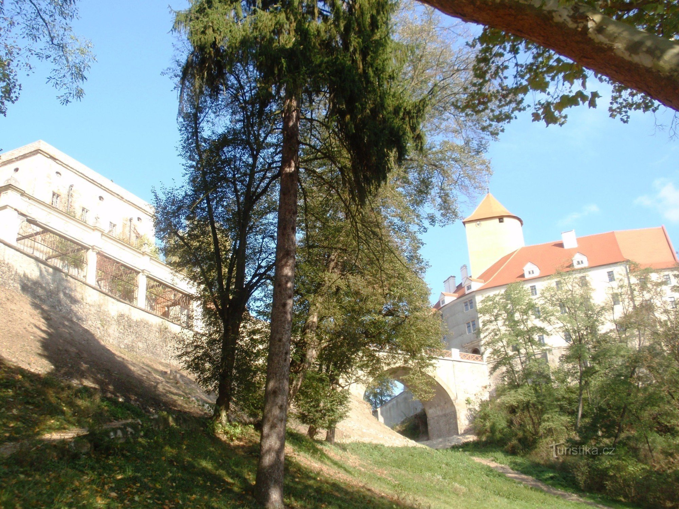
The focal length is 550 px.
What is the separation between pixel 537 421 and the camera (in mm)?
32156

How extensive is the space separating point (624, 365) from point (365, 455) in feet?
44.8

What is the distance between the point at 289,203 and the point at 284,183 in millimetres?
404

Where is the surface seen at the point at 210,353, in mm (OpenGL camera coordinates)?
(-2901, -2221, -12477)

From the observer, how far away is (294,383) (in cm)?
1405

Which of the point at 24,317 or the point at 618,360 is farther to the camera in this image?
the point at 618,360

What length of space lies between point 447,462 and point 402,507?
1367 cm

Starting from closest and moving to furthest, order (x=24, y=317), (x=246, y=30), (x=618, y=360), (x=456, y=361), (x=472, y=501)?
(x=246, y=30)
(x=24, y=317)
(x=472, y=501)
(x=618, y=360)
(x=456, y=361)

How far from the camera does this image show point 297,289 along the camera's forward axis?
14641 millimetres

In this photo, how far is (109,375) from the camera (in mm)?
13359

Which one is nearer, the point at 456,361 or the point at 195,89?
the point at 195,89

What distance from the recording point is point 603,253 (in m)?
47.5

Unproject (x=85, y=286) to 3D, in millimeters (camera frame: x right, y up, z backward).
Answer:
(-8359, -1057, -18250)

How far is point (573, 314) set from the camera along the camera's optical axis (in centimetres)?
3161

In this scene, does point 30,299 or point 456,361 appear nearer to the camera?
point 30,299

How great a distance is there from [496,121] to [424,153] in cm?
605

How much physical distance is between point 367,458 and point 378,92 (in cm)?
1462

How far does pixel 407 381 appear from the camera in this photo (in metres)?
19.4

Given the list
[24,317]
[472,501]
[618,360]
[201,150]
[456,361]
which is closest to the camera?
[201,150]

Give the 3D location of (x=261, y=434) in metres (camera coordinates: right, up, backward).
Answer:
(-1.17, -2.69, -8.30)

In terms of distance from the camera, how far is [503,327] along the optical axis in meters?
38.3

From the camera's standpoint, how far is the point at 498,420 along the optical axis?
113 feet

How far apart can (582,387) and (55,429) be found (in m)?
29.2
